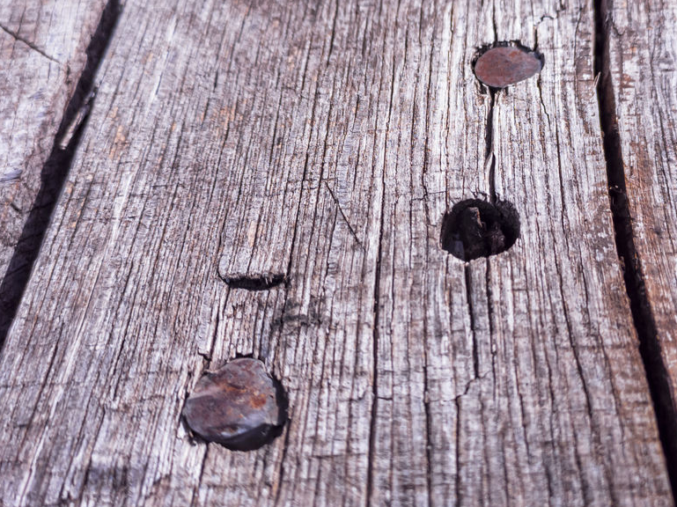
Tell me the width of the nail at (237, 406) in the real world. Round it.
0.02 metres

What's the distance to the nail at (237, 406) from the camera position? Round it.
0.21 metres

